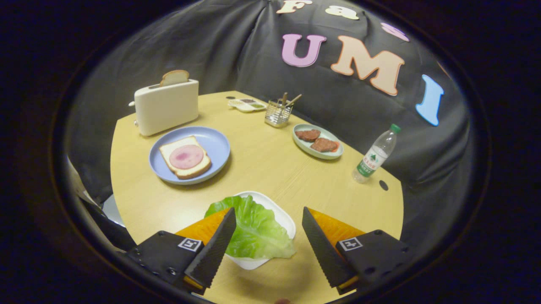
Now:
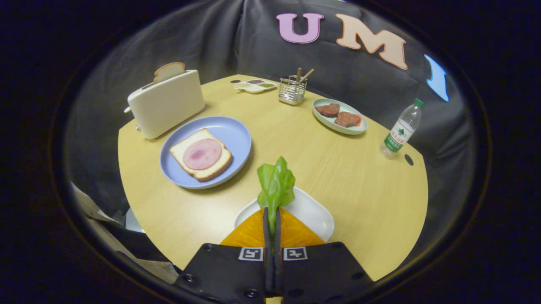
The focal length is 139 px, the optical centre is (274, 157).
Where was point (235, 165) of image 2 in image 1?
[211, 170]
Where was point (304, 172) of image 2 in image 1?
[271, 185]
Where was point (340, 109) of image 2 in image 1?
[320, 136]
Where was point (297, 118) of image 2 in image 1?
[277, 139]
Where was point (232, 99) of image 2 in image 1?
[223, 114]
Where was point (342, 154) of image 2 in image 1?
[311, 174]
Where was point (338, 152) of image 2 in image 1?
[307, 172]
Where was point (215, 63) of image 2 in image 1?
[217, 76]
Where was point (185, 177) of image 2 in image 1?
[168, 173]
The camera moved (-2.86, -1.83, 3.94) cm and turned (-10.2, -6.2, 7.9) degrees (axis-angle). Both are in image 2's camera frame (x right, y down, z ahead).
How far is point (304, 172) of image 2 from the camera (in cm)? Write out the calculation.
Same point in image 1: (271, 185)
Lens distortion: small
Without the rotation = (271, 185) rotated by (10.2, 6.2, -7.9) degrees = (288, 159)
Disparity in x = 288 - 304 = -16 px
Pixels from centre = 288 - 274 = 14 px
Depth = (focal length * move right - pixels from centre * move ahead) / disparity = (139 * (-2.86) - 14 * 3.94) / (-16) = (-397.54 - 55.16) / (-16) = -452.7 / (-16) = 28.3 cm
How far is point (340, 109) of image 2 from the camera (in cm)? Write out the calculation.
Same point in image 1: (320, 136)
Lens distortion: too large to triangulate
Depth by eye ≈ 47.1 cm
